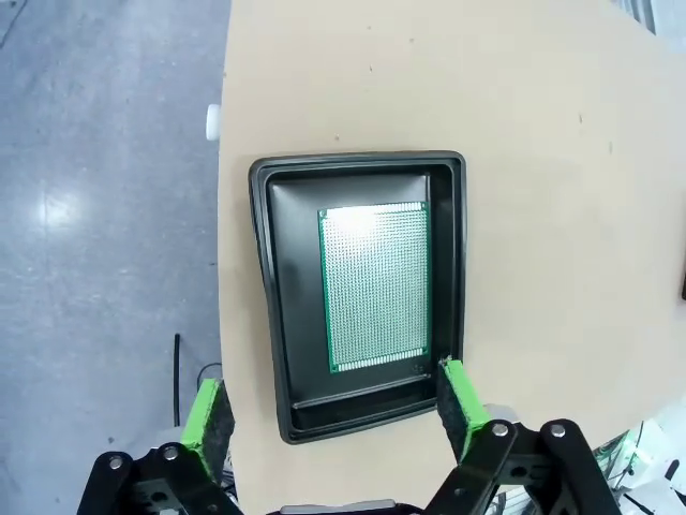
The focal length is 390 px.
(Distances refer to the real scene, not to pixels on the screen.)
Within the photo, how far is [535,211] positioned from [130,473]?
0.34 m

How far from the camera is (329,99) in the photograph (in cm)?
24.1

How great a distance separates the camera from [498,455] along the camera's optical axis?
0.273 feet

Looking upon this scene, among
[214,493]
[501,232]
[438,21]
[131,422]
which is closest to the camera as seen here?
[214,493]

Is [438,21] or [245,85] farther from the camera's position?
[438,21]

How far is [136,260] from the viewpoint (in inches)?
40.08

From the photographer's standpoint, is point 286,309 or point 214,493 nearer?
point 214,493

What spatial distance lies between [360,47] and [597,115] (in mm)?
258

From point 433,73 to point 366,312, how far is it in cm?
18.3

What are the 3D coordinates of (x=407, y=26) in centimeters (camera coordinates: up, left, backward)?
(17.3, -4.8, -24.4)

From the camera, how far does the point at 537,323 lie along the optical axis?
1.095 feet

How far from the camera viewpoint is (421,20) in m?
0.25

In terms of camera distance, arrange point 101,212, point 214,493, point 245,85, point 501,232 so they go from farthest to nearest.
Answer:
point 101,212 → point 501,232 → point 245,85 → point 214,493

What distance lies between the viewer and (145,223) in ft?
3.30

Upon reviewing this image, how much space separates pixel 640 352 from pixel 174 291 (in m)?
1.12

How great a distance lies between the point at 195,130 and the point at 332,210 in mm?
908

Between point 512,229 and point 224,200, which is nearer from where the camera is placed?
point 224,200

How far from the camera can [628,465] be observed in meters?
0.71

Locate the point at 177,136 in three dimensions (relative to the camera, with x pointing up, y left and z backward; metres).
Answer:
(0.353, 0.462, -0.983)

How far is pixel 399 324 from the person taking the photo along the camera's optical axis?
287mm

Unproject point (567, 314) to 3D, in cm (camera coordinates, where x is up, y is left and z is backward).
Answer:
(-5.3, -23.0, -34.6)

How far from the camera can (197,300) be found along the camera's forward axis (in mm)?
1095

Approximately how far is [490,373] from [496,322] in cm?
5.1
